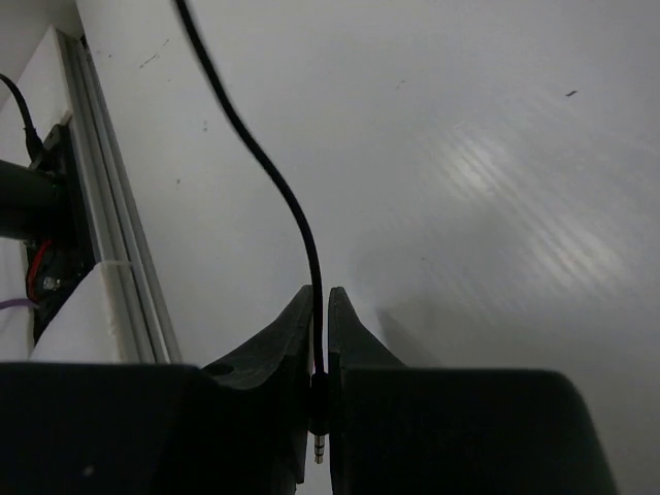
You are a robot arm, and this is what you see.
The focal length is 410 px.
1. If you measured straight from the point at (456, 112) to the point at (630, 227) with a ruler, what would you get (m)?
Approx. 0.075 m
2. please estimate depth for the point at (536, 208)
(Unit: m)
Approx. 0.137 m
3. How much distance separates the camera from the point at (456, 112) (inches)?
Approx. 6.4 in
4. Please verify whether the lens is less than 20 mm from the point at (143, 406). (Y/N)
N
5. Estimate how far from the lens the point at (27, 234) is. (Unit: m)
Approx. 0.338 m
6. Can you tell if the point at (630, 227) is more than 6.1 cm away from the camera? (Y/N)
Y
